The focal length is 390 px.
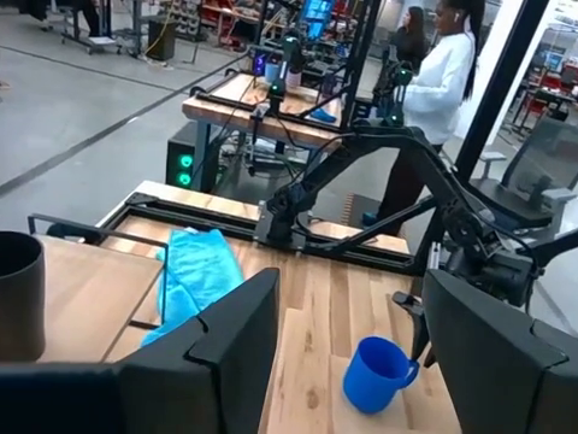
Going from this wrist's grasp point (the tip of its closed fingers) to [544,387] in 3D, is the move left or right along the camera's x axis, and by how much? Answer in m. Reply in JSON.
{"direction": "right", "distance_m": 0.017}

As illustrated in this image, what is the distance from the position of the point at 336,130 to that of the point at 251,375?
1.985 m

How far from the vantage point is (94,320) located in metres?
0.496

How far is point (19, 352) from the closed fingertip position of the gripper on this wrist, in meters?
0.433

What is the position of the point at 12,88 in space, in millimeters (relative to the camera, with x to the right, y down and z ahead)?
(-2811, -1313, 4227)

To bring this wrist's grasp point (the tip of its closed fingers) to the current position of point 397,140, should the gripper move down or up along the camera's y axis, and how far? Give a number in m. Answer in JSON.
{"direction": "up", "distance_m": 0.161}

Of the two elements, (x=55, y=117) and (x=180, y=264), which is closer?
(x=180, y=264)

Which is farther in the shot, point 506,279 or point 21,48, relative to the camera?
point 21,48

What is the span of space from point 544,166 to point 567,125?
11.62 inches

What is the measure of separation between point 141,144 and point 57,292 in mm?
3423

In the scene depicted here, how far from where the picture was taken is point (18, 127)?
3507 millimetres

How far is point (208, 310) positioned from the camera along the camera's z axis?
8.1 cm

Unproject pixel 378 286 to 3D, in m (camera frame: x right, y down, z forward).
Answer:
(0.214, 0.164, 0.912)

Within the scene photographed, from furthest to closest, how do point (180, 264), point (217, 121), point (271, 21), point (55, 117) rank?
1. point (55, 117)
2. point (271, 21)
3. point (217, 121)
4. point (180, 264)

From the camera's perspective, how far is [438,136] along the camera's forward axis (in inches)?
88.73

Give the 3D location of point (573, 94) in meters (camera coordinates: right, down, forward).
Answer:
(3.921, -1.689, 5.014)

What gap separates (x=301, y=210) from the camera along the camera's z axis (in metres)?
0.930

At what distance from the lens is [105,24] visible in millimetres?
5807

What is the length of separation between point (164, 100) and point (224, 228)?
4.381 meters

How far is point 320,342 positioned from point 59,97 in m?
4.589

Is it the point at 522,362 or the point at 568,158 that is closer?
the point at 522,362

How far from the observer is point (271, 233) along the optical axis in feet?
3.157

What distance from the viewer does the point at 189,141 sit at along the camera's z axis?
2.476 meters

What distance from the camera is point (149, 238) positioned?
914mm

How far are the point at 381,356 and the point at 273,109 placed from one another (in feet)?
5.391

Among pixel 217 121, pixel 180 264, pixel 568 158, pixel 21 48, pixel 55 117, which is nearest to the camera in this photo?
pixel 180 264

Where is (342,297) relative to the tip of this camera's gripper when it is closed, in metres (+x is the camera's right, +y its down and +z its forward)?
(0.100, 0.157, 0.747)
